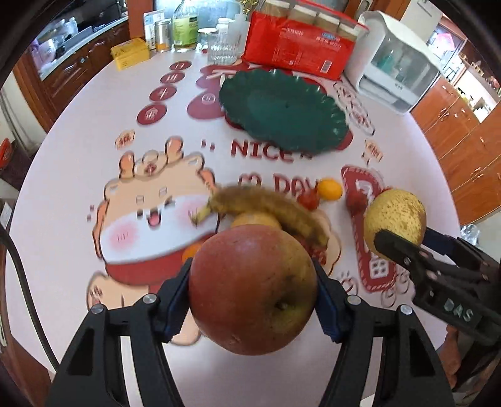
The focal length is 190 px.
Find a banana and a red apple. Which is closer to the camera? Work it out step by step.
Banana: at (235, 199), depth: about 20.3 cm
Red apple: at (253, 277), depth: about 7.1 cm
Depths: 7.1 < 20.3
Closer to the camera: red apple
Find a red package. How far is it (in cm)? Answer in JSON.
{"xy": [310, 58], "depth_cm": 36.0}
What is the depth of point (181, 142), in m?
0.258
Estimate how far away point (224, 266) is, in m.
0.074
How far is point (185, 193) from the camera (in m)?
0.230
